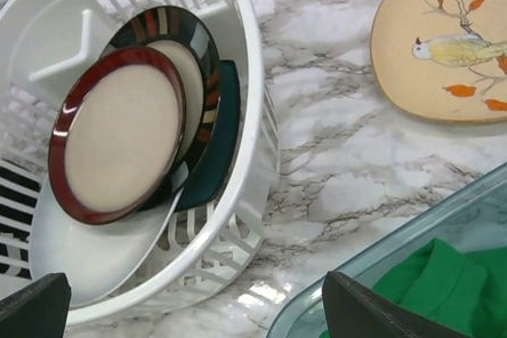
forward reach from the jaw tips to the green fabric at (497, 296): 8.8 centimetres
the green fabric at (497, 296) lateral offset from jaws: Right: 21.8 centimetres
